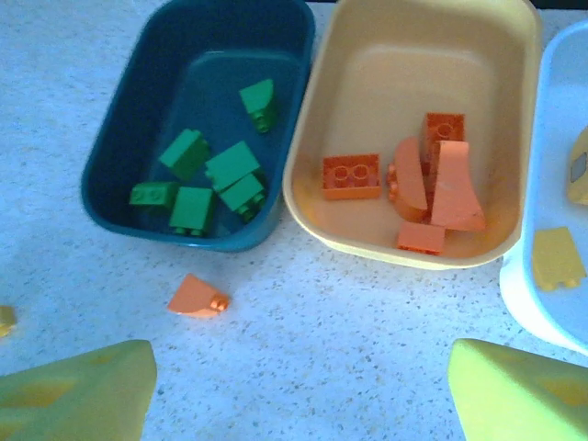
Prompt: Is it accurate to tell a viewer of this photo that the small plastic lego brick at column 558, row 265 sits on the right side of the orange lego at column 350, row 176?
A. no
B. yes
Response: B

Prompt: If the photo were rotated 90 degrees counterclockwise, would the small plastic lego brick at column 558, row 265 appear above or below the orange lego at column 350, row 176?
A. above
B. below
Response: A

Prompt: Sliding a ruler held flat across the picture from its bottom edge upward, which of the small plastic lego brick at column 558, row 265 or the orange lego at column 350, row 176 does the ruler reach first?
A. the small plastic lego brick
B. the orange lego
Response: A

